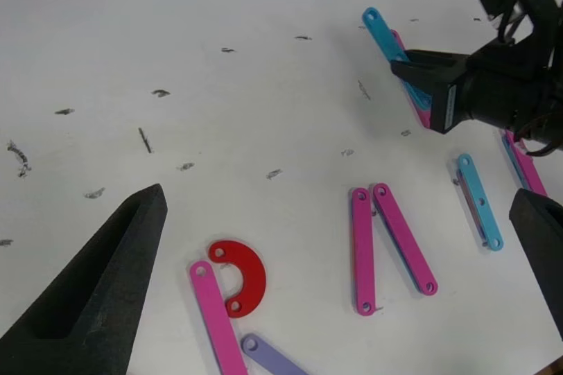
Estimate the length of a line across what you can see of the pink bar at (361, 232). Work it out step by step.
Actual span ≈ 13.0 cm
Endpoints: (360, 188), (365, 315)
Span in pixels = √((365 - 360)² + (315 - 188)²) = 127 px
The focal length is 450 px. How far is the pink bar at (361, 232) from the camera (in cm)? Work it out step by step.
Distance from the camera = focal length × actual span / span in pixels = 450 × 13.0 / 127 = 46.1 cm
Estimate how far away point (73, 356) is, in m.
0.072
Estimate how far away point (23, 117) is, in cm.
37.8
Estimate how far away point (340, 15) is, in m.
0.525
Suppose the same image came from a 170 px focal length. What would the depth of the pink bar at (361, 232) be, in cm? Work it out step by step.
Distance from the camera = focal length × actual span / span in pixels = 170 × 13.0 / 127 = 17.4 cm
